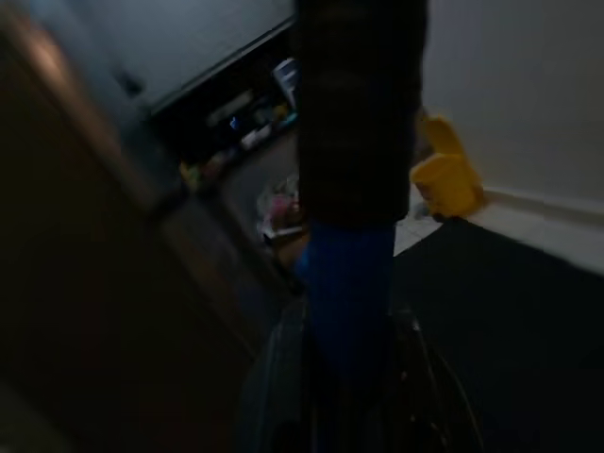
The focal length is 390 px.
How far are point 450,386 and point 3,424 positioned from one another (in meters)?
1.068

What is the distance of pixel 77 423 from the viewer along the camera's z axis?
0.909m

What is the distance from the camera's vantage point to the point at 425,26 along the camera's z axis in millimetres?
62

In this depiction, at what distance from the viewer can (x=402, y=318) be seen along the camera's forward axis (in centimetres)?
8.6

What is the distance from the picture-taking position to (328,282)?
0.071 meters

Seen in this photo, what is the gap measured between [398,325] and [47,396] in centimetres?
108.0

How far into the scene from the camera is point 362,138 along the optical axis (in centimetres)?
6.3

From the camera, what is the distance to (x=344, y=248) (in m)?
0.068

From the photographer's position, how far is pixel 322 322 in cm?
7.7

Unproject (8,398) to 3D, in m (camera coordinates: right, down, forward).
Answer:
(-0.658, 0.379, 0.845)

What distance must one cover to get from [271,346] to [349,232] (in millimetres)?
30

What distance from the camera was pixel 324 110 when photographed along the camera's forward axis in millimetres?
63

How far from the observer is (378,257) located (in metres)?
0.069

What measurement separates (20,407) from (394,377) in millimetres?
1084

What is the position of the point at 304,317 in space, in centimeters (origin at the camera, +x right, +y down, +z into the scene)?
(-0.1, 2.0, 8.3)

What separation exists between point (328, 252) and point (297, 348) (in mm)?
21

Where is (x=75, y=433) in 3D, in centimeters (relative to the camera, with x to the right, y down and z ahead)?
(-55.5, 49.5, 91.4)
